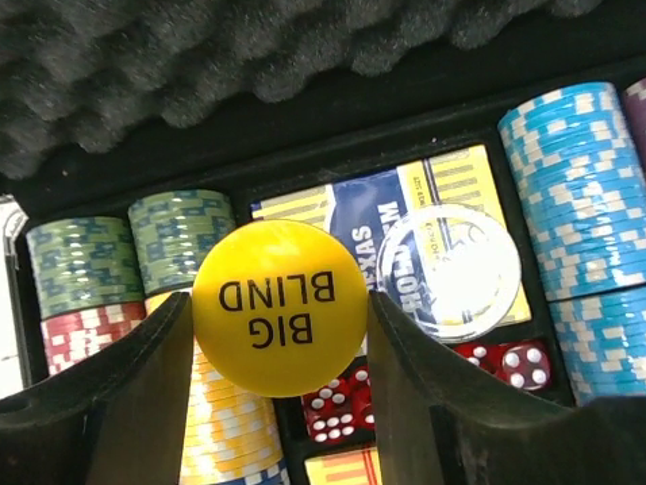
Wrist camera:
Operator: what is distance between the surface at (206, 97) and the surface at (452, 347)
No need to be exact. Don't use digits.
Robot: Twelve centimetres.
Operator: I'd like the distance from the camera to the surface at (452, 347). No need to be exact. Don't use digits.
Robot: Nineteen centimetres.
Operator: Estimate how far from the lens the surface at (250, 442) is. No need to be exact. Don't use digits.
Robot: Eighteen centimetres.
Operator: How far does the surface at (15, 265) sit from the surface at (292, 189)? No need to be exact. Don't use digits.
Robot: Twelve centimetres.
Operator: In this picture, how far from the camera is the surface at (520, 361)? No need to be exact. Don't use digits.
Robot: Nineteen centimetres.
